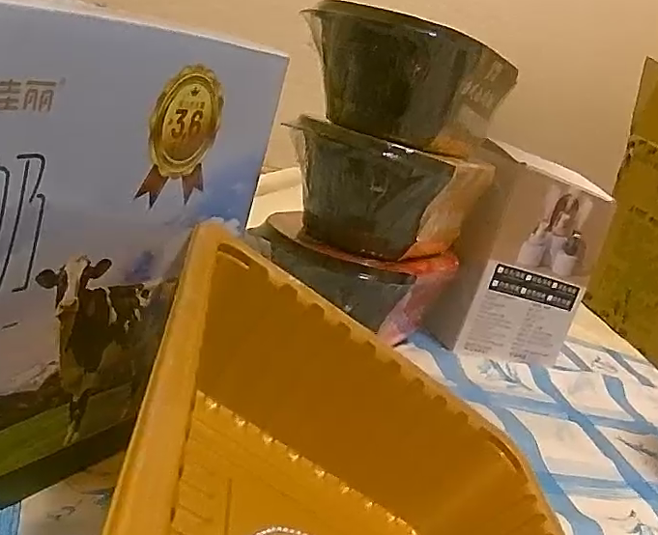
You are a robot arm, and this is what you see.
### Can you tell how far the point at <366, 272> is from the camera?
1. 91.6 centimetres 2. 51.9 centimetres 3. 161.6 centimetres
2. 51.9 centimetres

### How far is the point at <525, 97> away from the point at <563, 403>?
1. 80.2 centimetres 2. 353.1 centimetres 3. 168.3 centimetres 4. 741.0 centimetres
1. 80.2 centimetres

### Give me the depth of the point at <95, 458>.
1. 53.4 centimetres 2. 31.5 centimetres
2. 31.5 centimetres

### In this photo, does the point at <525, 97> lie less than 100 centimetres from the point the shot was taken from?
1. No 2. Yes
1. No

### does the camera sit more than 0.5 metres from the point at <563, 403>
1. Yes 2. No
1. Yes

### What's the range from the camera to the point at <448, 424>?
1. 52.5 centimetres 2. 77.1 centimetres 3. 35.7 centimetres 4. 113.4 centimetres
3. 35.7 centimetres

